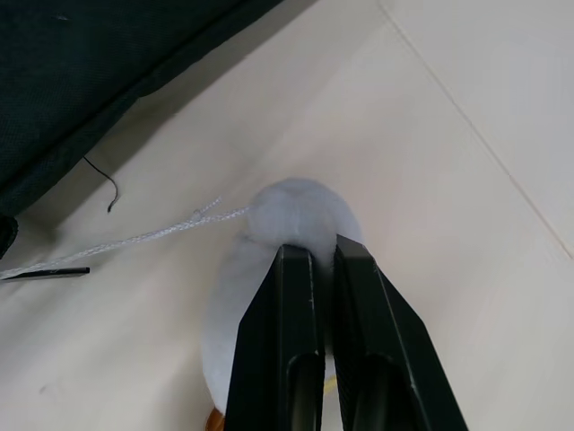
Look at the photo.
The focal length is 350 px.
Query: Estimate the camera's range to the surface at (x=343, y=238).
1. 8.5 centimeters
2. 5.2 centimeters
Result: 1.
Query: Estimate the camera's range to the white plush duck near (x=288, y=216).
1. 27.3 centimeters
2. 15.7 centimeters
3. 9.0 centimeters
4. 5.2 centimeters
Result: 3.
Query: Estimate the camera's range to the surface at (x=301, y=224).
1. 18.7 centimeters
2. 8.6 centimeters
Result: 2.
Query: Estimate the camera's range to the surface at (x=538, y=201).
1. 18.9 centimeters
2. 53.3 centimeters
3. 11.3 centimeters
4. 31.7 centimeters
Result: 1.
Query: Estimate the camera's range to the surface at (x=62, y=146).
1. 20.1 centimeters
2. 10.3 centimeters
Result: 2.
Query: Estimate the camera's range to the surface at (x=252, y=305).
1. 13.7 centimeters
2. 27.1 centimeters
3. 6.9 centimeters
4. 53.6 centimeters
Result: 3.
